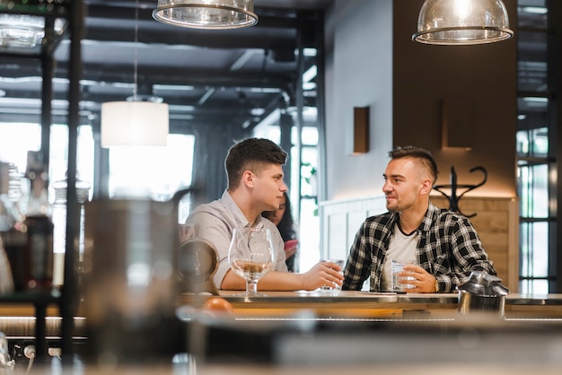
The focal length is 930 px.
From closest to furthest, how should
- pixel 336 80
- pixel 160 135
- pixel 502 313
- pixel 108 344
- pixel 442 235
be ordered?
pixel 108 344
pixel 502 313
pixel 442 235
pixel 160 135
pixel 336 80

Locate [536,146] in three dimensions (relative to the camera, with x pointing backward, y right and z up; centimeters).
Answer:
(-751, 207, 33)

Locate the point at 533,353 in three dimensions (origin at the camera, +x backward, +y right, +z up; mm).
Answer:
(-1062, 290, -191)

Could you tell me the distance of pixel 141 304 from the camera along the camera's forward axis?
1.12 metres

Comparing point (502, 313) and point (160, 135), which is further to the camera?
point (160, 135)

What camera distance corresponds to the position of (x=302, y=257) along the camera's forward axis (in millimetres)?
8688

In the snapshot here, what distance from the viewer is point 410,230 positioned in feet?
14.3

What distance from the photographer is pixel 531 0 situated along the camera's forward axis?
25.0 feet

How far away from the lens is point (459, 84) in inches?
281

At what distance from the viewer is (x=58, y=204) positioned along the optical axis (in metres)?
1.62

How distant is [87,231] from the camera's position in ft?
3.88

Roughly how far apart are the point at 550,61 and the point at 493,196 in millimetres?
1388

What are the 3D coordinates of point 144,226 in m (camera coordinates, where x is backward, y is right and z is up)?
(-1.14, -0.17, -0.05)

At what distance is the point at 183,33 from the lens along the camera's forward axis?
8.65 m

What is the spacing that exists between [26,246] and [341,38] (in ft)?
23.3

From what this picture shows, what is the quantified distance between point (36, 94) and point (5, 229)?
27.3ft

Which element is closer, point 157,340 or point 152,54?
point 157,340

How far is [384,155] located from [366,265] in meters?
2.72

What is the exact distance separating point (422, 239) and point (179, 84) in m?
5.16

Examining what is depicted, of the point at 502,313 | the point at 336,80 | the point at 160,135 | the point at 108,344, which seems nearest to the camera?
the point at 108,344

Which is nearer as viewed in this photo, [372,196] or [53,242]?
[53,242]

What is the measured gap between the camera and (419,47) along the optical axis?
7047 millimetres

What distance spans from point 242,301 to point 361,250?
1506 millimetres
